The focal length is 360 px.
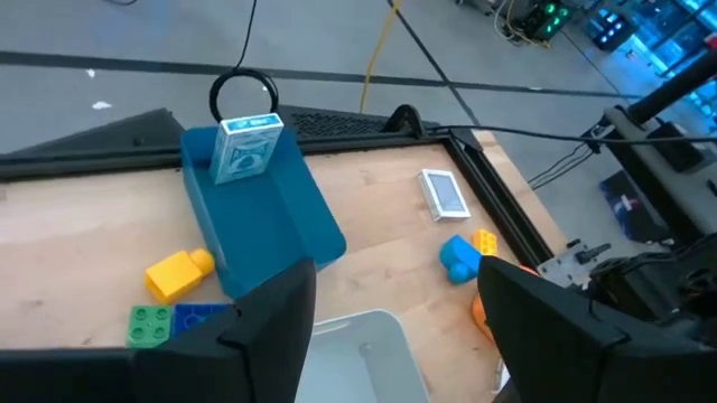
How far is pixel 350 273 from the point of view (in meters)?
0.45

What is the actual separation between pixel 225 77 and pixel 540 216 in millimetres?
1248

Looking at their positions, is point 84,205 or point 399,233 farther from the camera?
point 399,233

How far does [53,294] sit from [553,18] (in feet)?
16.41

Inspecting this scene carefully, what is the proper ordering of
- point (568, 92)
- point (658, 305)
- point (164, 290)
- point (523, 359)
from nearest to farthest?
1. point (523, 359)
2. point (164, 290)
3. point (658, 305)
4. point (568, 92)

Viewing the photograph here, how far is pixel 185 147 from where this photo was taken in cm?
39.0

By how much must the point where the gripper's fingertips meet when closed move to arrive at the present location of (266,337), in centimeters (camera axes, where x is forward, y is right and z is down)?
(-4.3, -2.8, 0.5)

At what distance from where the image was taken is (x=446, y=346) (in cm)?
45.8

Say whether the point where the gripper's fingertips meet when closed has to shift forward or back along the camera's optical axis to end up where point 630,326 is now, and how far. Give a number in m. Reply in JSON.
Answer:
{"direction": "back", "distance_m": 0.047}

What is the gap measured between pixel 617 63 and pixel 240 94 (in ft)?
17.03

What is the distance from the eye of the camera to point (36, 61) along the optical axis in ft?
4.40

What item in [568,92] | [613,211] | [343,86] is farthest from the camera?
[568,92]

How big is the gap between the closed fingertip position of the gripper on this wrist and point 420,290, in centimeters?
39.7

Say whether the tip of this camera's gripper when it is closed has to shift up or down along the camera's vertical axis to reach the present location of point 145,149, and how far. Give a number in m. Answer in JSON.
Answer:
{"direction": "up", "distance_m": 0.081}

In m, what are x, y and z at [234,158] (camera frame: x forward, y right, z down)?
(0.409, -0.143, -0.053)

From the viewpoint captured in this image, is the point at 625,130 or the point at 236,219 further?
the point at 625,130

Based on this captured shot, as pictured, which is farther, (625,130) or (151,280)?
(625,130)

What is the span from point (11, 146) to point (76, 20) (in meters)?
0.71

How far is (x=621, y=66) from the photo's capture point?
15.493ft

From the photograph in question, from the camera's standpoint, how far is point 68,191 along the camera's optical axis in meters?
0.35

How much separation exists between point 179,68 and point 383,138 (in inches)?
56.68

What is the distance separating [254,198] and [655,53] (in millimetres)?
5809

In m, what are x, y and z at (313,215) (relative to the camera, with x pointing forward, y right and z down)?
(0.420, -0.056, 0.012)

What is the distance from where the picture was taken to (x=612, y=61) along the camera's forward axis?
188.85 inches

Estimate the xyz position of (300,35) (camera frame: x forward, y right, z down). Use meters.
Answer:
(2.262, -0.380, -1.065)

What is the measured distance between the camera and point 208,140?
0.40 meters

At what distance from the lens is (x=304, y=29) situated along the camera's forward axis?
7.571 feet
